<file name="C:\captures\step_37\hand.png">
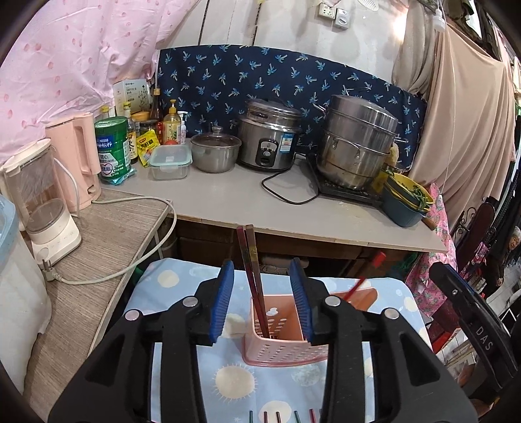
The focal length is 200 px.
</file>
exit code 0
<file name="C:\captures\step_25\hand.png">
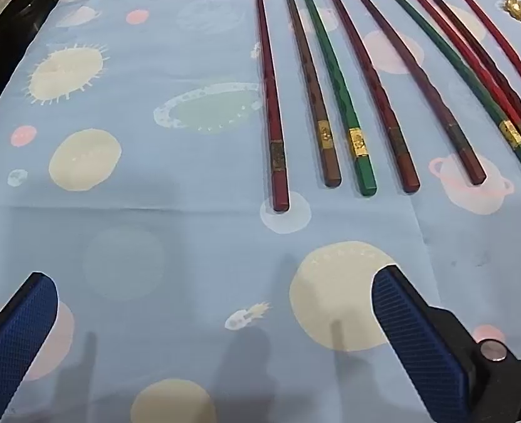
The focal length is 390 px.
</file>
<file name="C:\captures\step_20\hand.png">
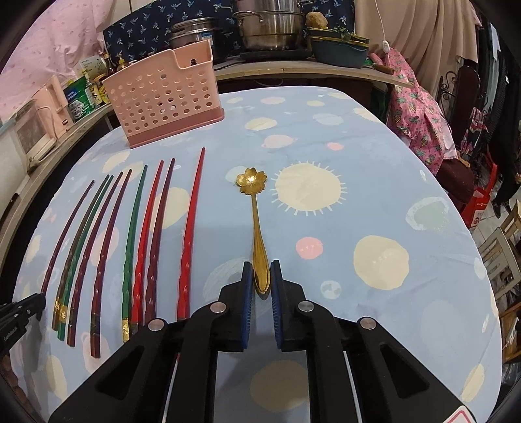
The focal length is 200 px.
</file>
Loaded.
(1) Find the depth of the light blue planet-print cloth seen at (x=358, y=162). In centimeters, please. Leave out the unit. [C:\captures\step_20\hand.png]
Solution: 20
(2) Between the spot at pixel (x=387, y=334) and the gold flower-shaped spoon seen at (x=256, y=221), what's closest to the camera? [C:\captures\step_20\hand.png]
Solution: spot at pixel (x=387, y=334)
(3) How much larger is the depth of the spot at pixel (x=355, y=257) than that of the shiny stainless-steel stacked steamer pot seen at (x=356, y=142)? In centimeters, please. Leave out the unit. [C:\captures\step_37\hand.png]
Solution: 16
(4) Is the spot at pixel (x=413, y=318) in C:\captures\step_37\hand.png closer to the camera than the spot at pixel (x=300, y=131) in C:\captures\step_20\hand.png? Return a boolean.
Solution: False
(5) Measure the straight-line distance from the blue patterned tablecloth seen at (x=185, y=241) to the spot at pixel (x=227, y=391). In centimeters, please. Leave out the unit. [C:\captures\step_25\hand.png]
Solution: 7
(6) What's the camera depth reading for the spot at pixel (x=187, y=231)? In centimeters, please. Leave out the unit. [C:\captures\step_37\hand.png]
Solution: 67
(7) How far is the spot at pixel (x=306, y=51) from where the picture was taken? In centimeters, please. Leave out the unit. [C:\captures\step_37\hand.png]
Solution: 77
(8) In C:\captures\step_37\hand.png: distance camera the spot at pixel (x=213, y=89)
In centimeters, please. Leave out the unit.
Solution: 83
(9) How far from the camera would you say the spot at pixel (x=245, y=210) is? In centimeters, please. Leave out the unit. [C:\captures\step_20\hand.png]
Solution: 17
